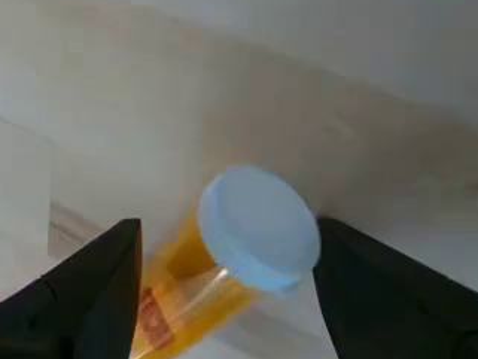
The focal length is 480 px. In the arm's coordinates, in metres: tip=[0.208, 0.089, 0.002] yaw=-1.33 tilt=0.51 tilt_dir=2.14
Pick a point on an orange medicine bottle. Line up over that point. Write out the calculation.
Orange medicine bottle: pixel (201, 280)
Where the gripper would land: (244, 222)
Gap right in the image ≈ -0.005 m
Gap up in the image ≈ -0.011 m
Image right, in the arm's axes = (cos(yaw), sin(yaw)) = (cos(-1.33), sin(-1.33)) = (0.238, -0.971)
Image up, in the arm's axes = (-sin(yaw), cos(yaw)) = (0.971, 0.238)
Move = gap right × image right + gap up × image up = -0.005 × (0.238, -0.971) + (-0.011) × (0.971, 0.238) = (-0.012, 0.002) m
Target = tip + move = (0.208, 0.089) + (-0.012, 0.002) = (0.196, 0.091) m
Distance to move = √((-0.012)² + 0.002²) = 0.012 m
Already lined up (within 0.02 m)? 0.012 < 0.02, so yes
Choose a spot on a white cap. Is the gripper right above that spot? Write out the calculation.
White cap: pixel (256, 230)
Where the gripper would land: (244, 222)
Gap right in the image ≈ 0.008 m
Gap up in the image ≈ 0.010 m
Image right, in the arm's axes = (cos(yaw), sin(yaw)) = (cos(-1.33), sin(-1.33)) = (0.238, -0.971)
Image up, in the arm's axes = (-sin(yaw), cos(yaw)) = (0.971, 0.238)
Move = gap right × image right + gap up × image up = 0.008 × (0.238, -0.971) + 0.010 × (0.971, 0.238) = (0.012, -0.005) m
Target = tip + move = (0.208, 0.089) + (0.012, -0.005) = (0.220, 0.084) m
Distance to move = √(0.012² + (-0.005)²) = 0.013 m
Lined up (within 0.02 m)? 0.013 < 0.02, so yes
